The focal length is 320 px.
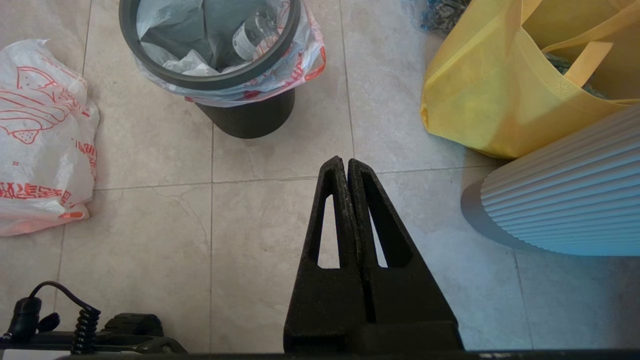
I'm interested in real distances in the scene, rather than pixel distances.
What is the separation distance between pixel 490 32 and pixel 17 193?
2.592 ft

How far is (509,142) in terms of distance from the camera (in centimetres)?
52.6

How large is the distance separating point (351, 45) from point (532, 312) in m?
0.67

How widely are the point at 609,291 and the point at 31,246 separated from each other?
1.15 metres

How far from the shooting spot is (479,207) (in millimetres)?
571

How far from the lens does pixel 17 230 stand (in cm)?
59.5

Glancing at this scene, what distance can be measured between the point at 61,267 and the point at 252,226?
15.21 inches

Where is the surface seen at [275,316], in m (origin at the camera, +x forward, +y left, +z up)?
(0.609, 0.083, -0.260)

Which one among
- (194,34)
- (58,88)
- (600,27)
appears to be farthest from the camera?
(58,88)

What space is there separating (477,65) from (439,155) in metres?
0.21

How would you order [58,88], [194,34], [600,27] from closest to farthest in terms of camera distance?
[600,27] → [194,34] → [58,88]

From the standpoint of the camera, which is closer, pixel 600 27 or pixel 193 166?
pixel 600 27

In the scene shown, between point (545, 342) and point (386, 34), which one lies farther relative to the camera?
point (386, 34)

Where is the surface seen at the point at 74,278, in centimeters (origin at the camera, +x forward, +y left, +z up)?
(62.5, 48.3, -19.3)

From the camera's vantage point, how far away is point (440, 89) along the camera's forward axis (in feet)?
2.00

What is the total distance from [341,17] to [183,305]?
70.8cm

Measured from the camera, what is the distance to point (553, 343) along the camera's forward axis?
59.0 cm

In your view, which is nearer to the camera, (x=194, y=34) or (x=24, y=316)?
(x=24, y=316)

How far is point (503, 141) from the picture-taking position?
1.754ft

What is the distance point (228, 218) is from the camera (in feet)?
2.13

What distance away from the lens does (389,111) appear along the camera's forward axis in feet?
2.28

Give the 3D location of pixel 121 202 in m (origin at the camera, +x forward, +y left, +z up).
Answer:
(0.657, 0.408, -0.046)

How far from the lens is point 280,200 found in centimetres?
65.9
